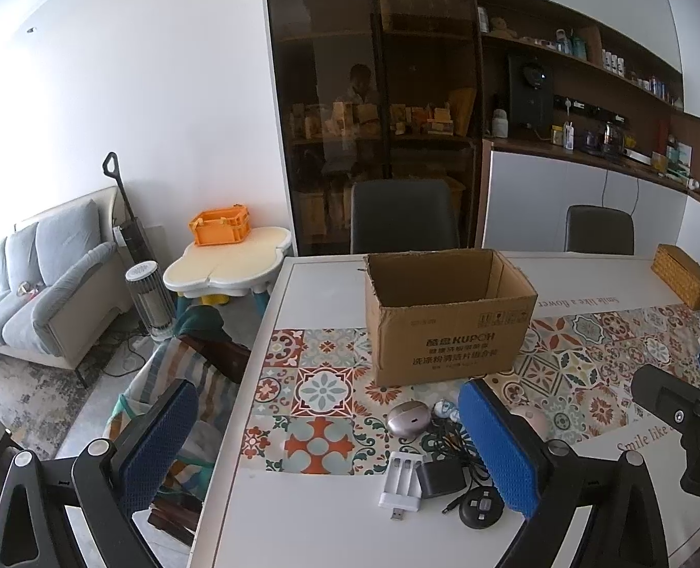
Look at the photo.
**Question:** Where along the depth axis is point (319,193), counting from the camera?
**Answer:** about 1.40 m

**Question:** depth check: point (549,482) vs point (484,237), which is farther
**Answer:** point (484,237)

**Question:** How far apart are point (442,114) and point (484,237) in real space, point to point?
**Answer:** about 0.58 m

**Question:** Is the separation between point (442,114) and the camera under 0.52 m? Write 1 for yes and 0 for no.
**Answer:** 0

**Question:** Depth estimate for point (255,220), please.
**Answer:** about 1.72 m

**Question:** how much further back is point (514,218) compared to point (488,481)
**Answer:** about 0.91 m

